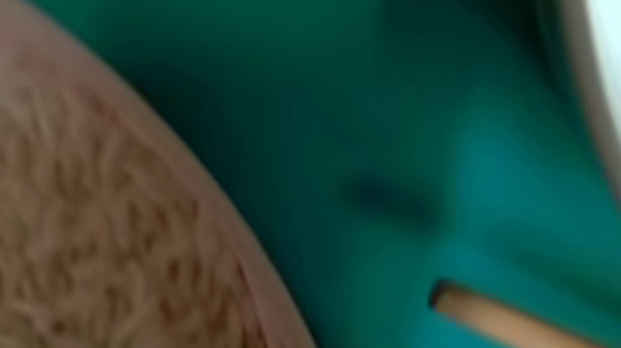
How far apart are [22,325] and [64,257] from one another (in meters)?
0.01

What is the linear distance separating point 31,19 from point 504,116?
63 millimetres

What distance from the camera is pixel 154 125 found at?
0.10m

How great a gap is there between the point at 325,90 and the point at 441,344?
3.9 cm

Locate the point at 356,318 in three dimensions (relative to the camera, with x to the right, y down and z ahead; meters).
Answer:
(0.006, 0.020, 0.106)

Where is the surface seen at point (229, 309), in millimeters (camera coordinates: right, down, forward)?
(-11, 18, 100)

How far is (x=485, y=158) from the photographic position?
4.04 inches

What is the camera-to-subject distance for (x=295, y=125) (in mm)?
102

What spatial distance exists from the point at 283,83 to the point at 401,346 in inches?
1.57

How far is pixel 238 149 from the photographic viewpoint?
10.3 cm

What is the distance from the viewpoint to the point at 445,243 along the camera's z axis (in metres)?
0.10

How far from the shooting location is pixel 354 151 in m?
0.10

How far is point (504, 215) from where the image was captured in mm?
104

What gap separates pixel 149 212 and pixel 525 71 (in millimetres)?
52

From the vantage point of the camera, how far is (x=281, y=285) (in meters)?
0.10

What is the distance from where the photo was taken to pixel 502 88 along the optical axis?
0.331 feet

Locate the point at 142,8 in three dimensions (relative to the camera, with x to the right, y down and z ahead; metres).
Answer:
(-0.022, -0.021, 0.100)
